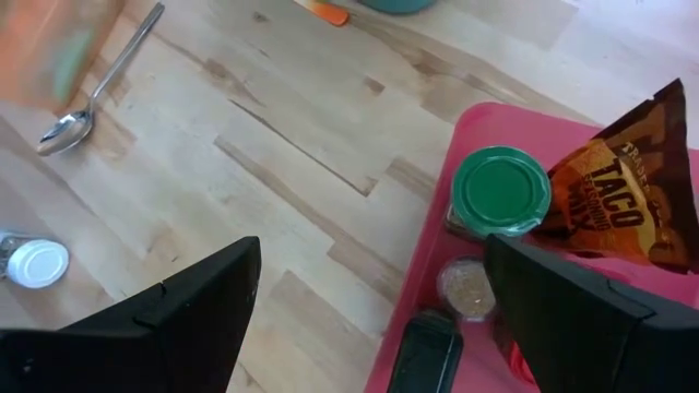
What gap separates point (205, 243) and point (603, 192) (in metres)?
0.302

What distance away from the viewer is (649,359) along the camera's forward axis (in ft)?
0.198

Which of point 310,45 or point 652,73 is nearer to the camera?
point 652,73

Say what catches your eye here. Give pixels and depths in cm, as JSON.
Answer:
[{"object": "green-lidded jar", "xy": [501, 191], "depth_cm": 16.7}, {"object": "taco seasoning pouch", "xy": [627, 197], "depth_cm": 17.5}]

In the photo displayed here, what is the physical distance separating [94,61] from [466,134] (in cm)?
41.6

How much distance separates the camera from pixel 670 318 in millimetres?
62

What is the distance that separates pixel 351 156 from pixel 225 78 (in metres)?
0.157

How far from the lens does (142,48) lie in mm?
387

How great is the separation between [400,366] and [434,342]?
0.022 meters

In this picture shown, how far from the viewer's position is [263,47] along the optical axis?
34.6cm

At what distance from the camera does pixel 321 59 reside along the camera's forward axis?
327 millimetres

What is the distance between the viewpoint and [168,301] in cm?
6.6

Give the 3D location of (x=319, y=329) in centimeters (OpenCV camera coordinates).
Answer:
(-2.3, 10.7, 28.4)

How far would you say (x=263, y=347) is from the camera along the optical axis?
292 millimetres

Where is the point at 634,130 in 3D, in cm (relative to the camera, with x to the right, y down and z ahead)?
(13.6, -3.1, 16.8)

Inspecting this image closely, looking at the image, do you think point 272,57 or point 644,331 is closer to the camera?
point 644,331

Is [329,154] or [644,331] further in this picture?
[329,154]

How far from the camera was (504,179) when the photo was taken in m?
0.167
